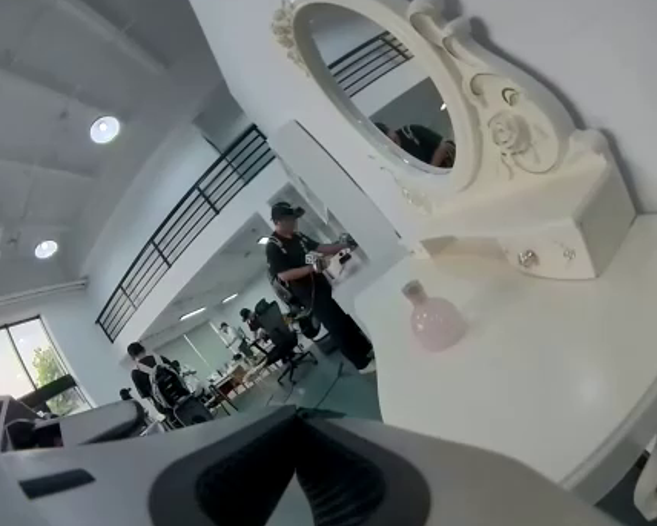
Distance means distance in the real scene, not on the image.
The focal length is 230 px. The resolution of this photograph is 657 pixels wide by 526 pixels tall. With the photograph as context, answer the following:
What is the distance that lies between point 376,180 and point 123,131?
16.592 feet

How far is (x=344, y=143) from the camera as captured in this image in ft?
3.76

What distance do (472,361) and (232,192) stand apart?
168.19 inches

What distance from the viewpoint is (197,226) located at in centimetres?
385.3

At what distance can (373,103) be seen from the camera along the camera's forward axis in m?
3.74

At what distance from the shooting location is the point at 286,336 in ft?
9.83

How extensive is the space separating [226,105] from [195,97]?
670 millimetres

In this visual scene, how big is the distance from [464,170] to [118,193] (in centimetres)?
608.4

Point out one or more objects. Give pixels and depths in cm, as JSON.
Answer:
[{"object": "small container", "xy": [432, 318], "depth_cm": 33.3}]

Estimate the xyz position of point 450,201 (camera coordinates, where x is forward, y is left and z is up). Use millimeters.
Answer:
(636, -348, 178)

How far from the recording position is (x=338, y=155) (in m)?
1.41

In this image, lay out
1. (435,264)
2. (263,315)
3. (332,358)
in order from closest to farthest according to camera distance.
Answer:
(435,264) < (332,358) < (263,315)

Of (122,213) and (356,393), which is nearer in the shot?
(356,393)

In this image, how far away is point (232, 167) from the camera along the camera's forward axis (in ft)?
12.57

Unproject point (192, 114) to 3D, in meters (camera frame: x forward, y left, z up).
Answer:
(3.892, 2.635, 3.141)

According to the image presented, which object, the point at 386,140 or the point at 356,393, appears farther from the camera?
the point at 356,393

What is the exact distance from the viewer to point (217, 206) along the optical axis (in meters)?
3.85

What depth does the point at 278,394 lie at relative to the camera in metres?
2.67
